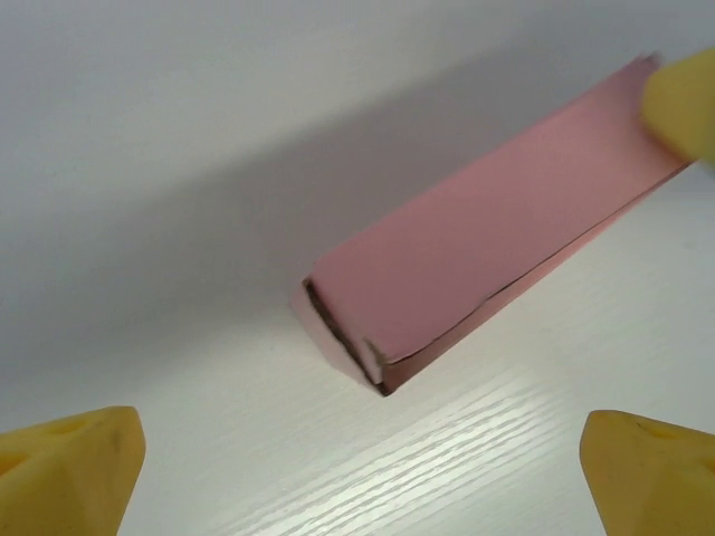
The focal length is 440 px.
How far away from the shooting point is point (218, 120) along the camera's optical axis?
223 millimetres

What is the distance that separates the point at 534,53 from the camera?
0.867 feet

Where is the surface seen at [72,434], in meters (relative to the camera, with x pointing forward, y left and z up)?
(0.077, 0.050, -0.029)

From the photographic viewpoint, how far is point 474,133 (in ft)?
0.819

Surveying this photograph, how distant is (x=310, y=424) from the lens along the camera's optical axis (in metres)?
0.212

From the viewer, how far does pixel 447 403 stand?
8.88 inches

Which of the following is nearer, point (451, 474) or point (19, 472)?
point (19, 472)

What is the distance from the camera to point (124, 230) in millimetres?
207

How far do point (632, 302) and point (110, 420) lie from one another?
27.1cm

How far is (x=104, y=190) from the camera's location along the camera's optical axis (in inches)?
8.19

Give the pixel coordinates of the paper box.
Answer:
(492, 240)

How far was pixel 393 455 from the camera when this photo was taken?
21.7cm

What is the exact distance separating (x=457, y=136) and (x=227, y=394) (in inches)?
7.22

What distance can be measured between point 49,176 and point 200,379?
119 millimetres

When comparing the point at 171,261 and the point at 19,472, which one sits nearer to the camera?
the point at 19,472

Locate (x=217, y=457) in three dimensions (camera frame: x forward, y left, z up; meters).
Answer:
(0.202, 0.063, -0.088)

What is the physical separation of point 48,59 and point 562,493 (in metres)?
0.342

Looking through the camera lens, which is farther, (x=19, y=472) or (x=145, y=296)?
(x=145, y=296)
